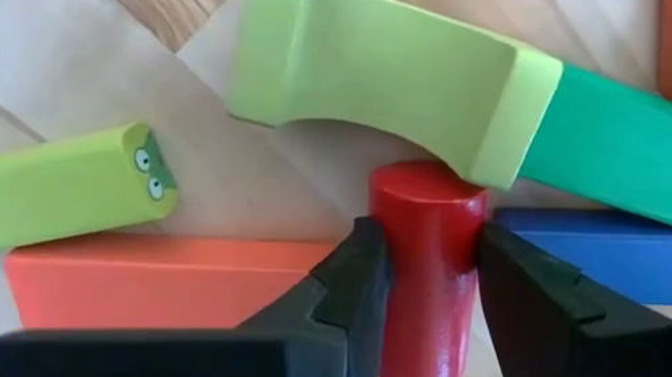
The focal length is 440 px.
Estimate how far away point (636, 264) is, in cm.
10.8
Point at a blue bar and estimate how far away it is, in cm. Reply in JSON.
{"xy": [640, 255], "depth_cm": 10.7}
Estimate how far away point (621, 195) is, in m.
0.100
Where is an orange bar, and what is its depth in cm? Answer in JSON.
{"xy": [155, 282], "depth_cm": 11.2}
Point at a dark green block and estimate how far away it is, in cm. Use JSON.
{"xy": [640, 154], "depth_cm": 9.6}
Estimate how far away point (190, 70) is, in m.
0.104
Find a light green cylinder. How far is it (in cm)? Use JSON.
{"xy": [54, 201], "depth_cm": 10.3}
